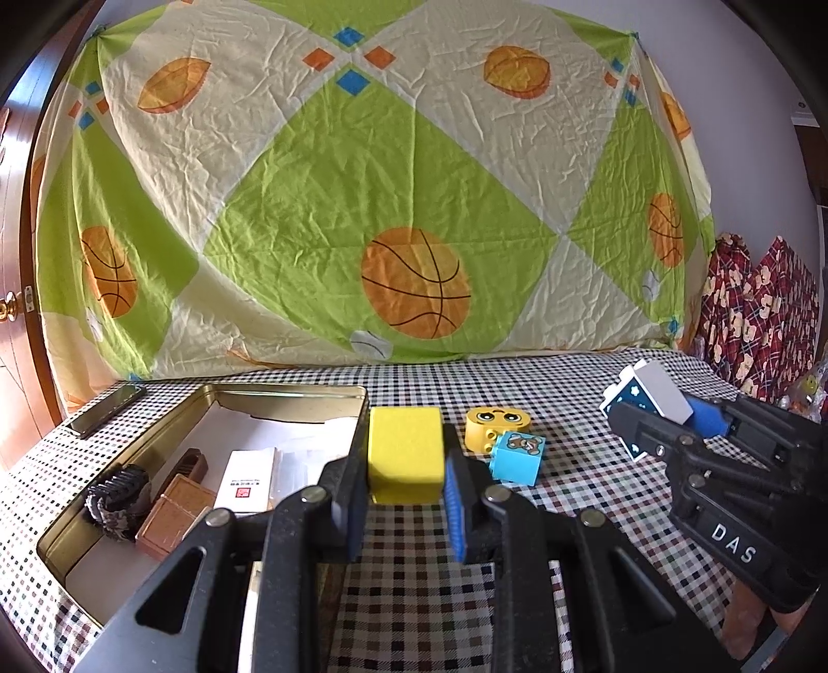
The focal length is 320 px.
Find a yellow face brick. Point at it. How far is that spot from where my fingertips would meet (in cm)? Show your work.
Where the fingertips would meet: at (404, 436), depth ≈ 13.1 cm
Yellow face brick: at (498, 426), depth ≈ 27.0 cm
Ahead = object depth - fingertip depth = 27.0 - 13.1 = 13.9 cm
Right of the fingertips ≈ 8.4 cm
Down from the fingertips ≈ 3.0 cm
Total distance = √(ahead² + right² + down²) = √(13.9² + 8.4² + 3.0²) = 16.5 cm
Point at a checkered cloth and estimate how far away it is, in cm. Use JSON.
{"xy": [584, 481], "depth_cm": 22.7}
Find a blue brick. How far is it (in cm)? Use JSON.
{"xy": [517, 455], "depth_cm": 23.1}
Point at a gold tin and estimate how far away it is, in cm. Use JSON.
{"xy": [290, 401], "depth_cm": 31.9}
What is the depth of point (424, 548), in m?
0.181
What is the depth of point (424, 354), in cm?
48.1
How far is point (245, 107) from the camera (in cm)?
30.1
